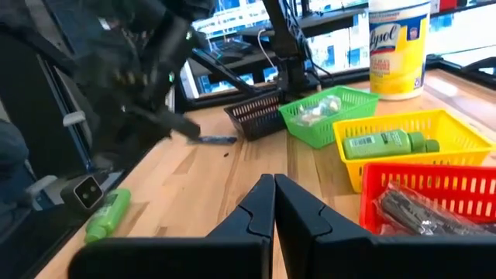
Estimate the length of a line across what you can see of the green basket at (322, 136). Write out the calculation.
Physical span ≈ 16.5 cm
Opposite edges: (289, 131), (378, 98)
Span in the image = √((378 - 289)² + (131 - 98)²) = 95 px
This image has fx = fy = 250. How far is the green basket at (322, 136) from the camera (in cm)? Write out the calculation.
Depth = focal length × physical span / span in the image = 250 × 16.5 / 95 = 43.4 cm
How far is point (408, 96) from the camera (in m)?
0.534
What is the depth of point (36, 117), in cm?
232.7
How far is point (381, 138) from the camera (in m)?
0.335
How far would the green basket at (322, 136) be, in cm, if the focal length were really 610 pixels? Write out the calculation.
Depth = focal length × physical span / span in the image = 610 × 16.5 / 95 = 105.9 cm
